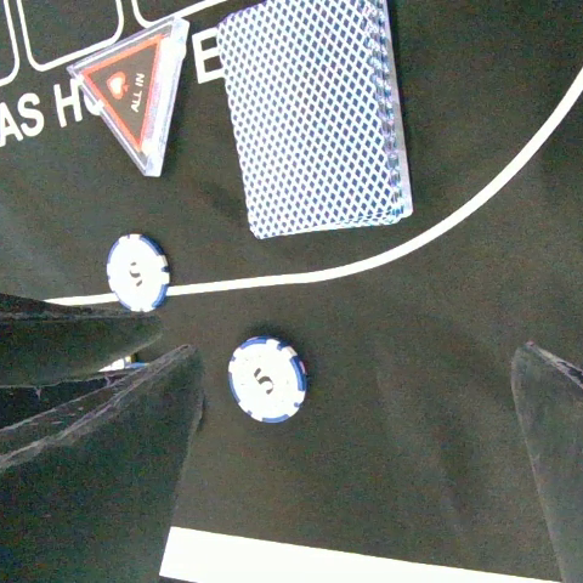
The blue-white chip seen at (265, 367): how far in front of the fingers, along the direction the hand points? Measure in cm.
4.5cm
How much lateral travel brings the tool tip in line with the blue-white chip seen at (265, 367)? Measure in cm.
4.2cm left
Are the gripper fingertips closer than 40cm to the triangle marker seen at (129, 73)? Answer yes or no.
yes
